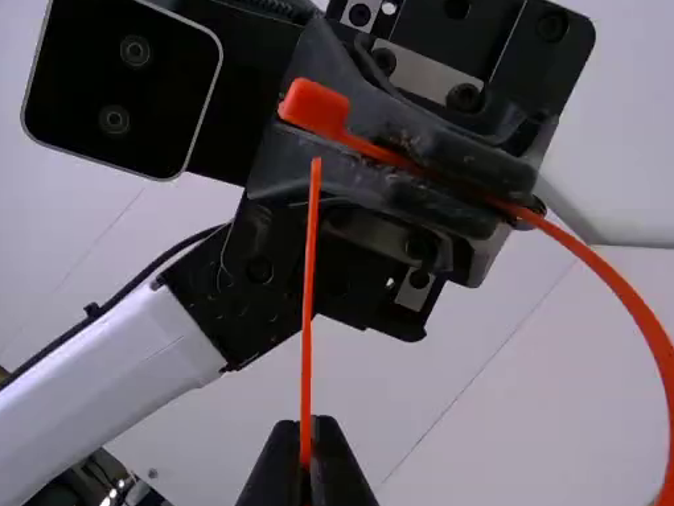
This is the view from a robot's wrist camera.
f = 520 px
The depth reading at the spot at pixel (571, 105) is 0.661 m.
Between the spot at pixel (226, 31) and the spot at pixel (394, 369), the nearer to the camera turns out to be the spot at pixel (226, 31).
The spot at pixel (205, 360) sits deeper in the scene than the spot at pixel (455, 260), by 0.115 m.
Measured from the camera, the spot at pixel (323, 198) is 0.105 m away.
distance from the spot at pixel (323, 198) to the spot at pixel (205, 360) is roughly 0.154 m
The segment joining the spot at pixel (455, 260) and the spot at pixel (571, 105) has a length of 0.631 m.
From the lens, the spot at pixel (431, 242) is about 0.129 m away.
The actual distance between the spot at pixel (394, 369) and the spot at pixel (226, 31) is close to 0.764 m.
